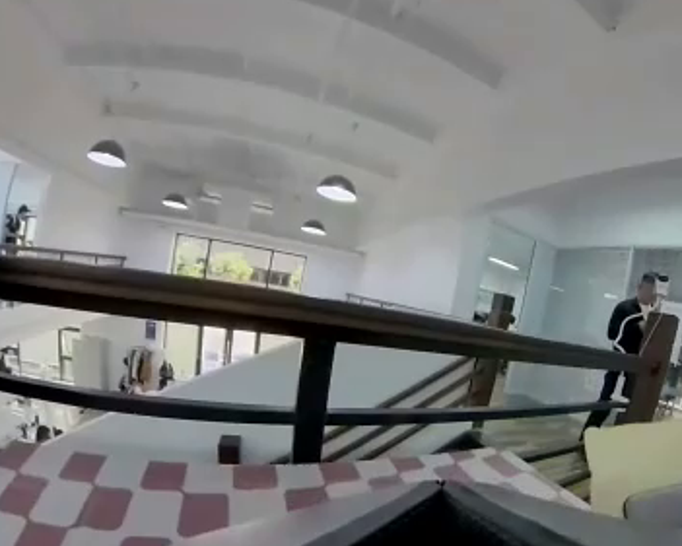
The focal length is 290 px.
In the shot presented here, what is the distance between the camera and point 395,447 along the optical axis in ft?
6.468

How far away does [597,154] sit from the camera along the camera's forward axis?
4.937 feet

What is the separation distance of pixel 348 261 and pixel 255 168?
2.576 meters

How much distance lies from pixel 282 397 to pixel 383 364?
74.6 cm

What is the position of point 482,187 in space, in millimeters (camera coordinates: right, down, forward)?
(1387, -942, 2806)

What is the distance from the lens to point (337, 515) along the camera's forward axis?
0.219 feet

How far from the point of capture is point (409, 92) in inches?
137.21

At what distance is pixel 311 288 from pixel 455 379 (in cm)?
466.6

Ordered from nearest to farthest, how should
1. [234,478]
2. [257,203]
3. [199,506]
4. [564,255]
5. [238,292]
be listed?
1. [199,506]
2. [234,478]
3. [238,292]
4. [564,255]
5. [257,203]

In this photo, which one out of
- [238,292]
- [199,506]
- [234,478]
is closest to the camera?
[199,506]

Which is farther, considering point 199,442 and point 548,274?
point 548,274

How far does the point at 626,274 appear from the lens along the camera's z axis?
2437 mm

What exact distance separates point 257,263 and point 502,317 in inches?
213.18

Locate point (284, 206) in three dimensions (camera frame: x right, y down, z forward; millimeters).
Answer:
(-1162, -1350, 6374)

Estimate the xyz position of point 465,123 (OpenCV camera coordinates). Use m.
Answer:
(1.409, -1.944, 3.395)

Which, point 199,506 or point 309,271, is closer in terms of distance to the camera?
point 199,506

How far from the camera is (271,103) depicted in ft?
13.916

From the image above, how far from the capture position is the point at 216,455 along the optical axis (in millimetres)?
1601

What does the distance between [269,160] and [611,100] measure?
525.6cm

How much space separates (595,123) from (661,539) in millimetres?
2550

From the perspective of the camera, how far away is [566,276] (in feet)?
10.847

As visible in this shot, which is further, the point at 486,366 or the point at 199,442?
the point at 486,366

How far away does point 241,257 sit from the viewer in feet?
21.474
